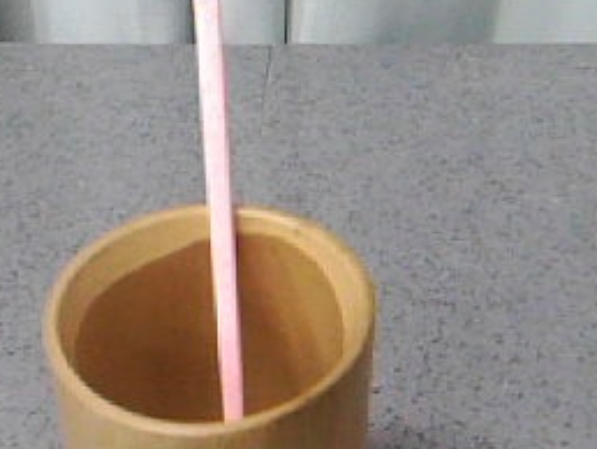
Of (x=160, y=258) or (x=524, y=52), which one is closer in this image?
(x=160, y=258)

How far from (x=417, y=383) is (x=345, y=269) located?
15.8 cm

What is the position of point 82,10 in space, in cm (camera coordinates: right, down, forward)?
(-12.3, -12.1, 65.0)

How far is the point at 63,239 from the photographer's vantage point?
0.504 metres

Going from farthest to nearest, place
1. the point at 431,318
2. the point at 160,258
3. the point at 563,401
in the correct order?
1. the point at 431,318
2. the point at 563,401
3. the point at 160,258

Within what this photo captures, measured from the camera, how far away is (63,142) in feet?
1.854

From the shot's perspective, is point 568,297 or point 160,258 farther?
point 568,297

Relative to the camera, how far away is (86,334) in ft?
0.934

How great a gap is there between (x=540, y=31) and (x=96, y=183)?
0.954 ft

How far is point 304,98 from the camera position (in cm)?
59.7

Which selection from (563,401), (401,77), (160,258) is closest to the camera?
(160,258)

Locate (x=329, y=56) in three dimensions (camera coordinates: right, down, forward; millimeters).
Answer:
(17, -91, 631)

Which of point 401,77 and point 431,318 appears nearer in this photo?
point 431,318

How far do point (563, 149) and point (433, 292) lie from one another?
0.417 ft

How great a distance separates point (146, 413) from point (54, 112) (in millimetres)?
299

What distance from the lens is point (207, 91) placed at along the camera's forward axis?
0.910 ft

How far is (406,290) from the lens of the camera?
47.6cm

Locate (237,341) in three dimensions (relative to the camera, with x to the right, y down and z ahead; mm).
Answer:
(-16, 31, 300)

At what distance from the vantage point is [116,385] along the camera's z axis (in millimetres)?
305

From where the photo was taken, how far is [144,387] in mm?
321

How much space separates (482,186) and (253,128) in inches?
4.67

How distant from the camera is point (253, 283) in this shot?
31.7 centimetres

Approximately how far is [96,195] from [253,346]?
21.9cm
